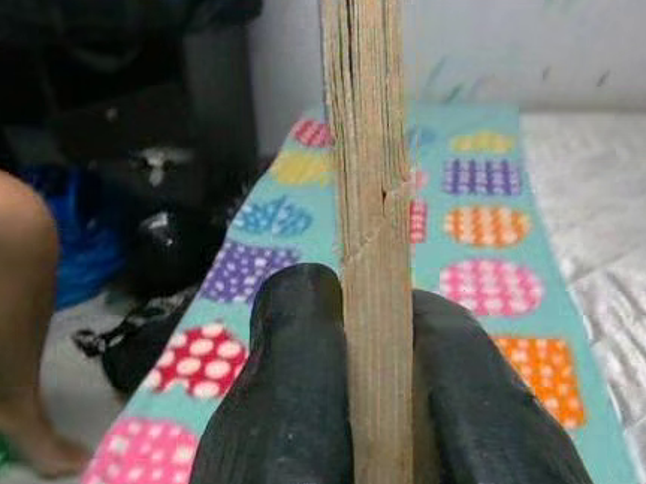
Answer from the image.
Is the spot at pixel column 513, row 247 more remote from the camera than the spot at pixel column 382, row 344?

Yes

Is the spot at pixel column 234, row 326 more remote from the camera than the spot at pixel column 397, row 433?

Yes

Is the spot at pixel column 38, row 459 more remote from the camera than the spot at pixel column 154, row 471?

Yes

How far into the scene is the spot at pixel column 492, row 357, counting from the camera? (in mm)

Roughly 70 millimeters from the viewpoint.

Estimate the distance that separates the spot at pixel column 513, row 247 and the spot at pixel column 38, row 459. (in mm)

The distance is about 851 millimeters.

